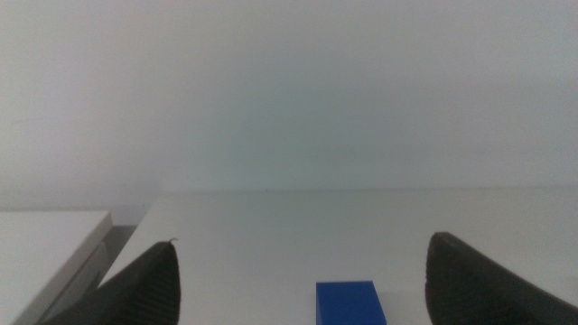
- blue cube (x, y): (350,303)
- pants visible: no
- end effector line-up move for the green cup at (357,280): not in view
